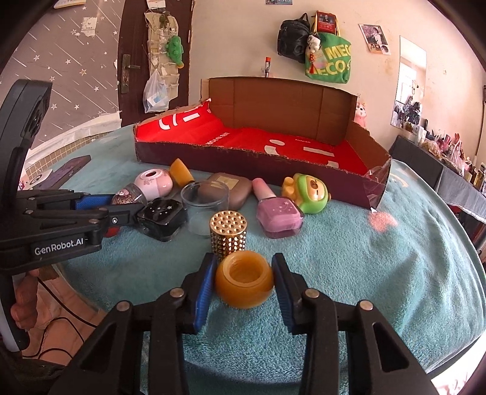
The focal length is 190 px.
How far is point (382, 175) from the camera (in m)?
0.160
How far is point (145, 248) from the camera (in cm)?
13.5
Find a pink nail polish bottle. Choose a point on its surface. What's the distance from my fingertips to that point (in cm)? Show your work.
Where the fingertips would meet: at (245, 262), depth: about 12.9 cm
Pink nail polish bottle: at (281, 218), depth: about 15.1 cm
Ahead = object depth - fingertip depth = 15.1 - 12.9 = 2.2 cm
Right of the fingertips: about 3.0 cm
Down from the fingertips: about -3.0 cm
Distance = sqrt(ahead^2 + right^2 + down^2) = sqrt(2.2^2 + 3.0^2 + (-3.0)^2) = 4.8 cm
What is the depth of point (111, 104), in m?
0.669
